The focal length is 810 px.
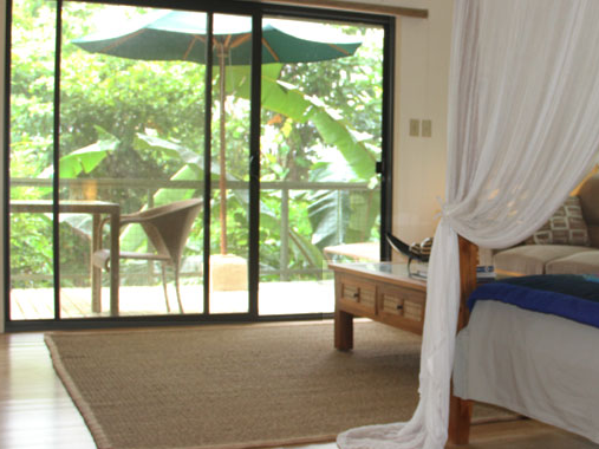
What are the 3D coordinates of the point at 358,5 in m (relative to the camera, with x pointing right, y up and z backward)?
(0.39, 1.44, -5.35)

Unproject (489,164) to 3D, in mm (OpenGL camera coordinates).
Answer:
(598, 188, -2554)

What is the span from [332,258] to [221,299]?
83cm

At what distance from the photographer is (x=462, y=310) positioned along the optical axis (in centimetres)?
276

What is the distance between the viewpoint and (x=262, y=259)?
5341 mm

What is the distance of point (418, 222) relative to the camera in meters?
5.62

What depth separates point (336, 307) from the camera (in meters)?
4.37

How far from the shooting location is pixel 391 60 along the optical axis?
18.2ft

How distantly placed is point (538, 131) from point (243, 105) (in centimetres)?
302

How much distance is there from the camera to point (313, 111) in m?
5.44

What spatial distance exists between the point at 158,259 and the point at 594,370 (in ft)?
10.7

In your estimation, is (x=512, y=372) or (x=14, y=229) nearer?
(x=512, y=372)

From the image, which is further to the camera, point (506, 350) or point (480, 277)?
point (480, 277)

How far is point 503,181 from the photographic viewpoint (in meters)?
2.53

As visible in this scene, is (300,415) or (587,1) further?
(300,415)

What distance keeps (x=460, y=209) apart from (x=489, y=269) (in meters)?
0.97

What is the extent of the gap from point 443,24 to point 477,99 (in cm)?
320

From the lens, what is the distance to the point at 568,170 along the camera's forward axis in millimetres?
2428

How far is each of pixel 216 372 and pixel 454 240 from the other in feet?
5.02

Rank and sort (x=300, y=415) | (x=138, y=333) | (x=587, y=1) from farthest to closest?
(x=138, y=333) > (x=300, y=415) > (x=587, y=1)

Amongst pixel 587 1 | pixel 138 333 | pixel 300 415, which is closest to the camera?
pixel 587 1

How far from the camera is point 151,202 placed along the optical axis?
505 cm

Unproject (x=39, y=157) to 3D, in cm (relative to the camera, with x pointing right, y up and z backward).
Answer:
(-154, 39, -482)
